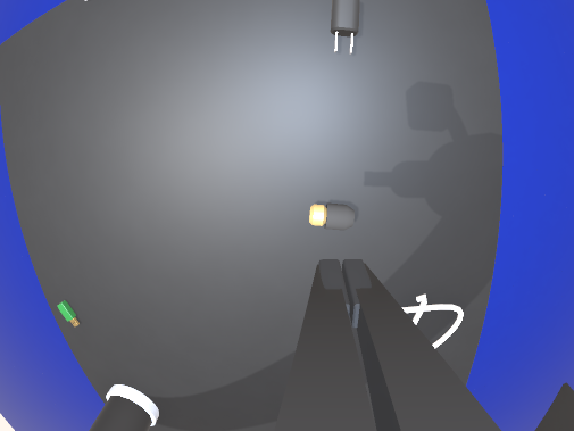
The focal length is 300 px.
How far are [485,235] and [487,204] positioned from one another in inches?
1.37

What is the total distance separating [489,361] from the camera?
116.4 cm

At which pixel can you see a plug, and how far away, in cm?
(332, 216), 24.6 cm

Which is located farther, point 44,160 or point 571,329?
point 571,329

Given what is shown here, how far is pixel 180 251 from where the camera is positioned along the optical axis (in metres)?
0.29

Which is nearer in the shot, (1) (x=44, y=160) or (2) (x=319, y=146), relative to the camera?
(2) (x=319, y=146)

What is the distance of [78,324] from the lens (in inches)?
13.45

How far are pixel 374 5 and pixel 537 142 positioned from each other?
110.0 cm

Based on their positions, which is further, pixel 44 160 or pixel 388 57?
pixel 44 160

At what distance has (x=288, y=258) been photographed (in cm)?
28.4

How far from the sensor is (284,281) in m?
0.29

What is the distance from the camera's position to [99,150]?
0.27m

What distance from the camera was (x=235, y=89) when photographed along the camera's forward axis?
0.24m

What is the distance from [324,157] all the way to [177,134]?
0.442 ft

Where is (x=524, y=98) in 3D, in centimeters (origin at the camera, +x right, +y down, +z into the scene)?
(88.0, -43.0, 81.0)

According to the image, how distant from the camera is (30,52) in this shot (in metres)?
0.24

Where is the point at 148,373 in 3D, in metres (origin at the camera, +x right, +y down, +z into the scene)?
(-0.197, 0.223, 0.354)

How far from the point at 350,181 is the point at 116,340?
36.1 cm
